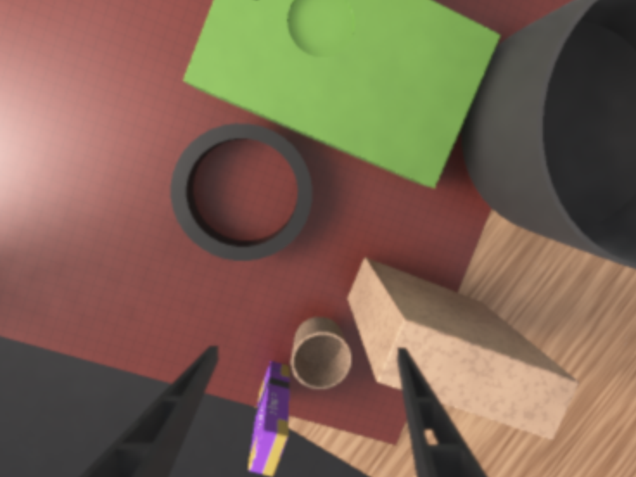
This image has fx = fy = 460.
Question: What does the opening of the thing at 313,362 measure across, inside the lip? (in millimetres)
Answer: 40mm

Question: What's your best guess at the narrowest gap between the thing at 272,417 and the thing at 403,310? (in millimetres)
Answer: 71mm

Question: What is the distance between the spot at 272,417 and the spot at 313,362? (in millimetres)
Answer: 76mm

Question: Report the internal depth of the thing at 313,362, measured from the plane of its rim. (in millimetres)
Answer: 32mm

